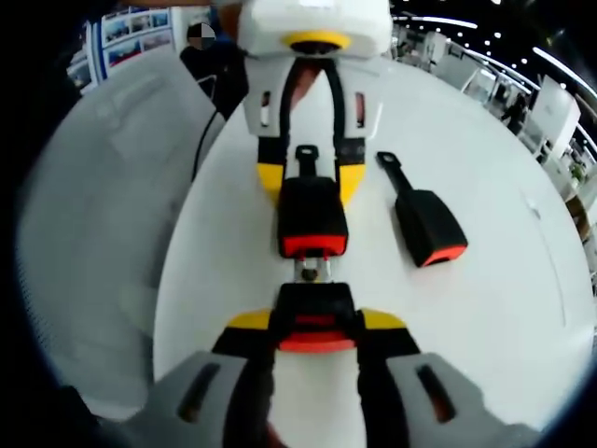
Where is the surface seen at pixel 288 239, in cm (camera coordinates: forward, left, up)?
(13.3, 1.2, -0.9)

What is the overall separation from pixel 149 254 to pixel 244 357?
17.0cm

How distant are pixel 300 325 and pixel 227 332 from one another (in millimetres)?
46

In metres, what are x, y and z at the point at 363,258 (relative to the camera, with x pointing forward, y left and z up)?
(0.155, -0.047, -0.026)

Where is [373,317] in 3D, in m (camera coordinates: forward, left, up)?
(0.092, -0.036, -0.048)

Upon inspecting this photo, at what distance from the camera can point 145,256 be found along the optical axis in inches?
5.94

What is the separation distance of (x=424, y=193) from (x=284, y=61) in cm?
16.3

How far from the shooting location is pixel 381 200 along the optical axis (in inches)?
7.50

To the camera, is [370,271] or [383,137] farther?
[383,137]

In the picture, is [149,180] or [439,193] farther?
[439,193]

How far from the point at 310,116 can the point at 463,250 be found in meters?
0.295

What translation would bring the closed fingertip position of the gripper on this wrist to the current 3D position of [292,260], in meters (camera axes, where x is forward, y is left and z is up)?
(0.029, 0.015, 0.034)

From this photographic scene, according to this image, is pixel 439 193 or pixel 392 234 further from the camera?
pixel 439 193

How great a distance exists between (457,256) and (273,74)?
0.206 m

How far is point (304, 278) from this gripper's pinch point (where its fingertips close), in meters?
0.028

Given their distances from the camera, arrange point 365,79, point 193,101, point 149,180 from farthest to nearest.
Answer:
point 193,101, point 149,180, point 365,79

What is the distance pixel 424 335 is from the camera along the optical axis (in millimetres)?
116

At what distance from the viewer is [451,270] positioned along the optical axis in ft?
0.479

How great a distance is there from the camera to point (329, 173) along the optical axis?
0.694ft

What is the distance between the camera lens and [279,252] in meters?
0.147

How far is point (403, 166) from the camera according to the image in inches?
8.84

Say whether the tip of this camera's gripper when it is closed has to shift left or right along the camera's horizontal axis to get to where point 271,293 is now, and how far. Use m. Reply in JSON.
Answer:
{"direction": "left", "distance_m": 0.029}

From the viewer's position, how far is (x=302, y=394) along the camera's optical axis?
98 millimetres

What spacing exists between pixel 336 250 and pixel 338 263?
0.015m

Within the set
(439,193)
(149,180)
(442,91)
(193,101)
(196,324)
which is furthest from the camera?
(442,91)

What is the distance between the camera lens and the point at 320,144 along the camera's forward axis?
9.65 inches

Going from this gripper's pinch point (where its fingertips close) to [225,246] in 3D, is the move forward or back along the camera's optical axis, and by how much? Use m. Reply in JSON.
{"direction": "forward", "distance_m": 0.035}
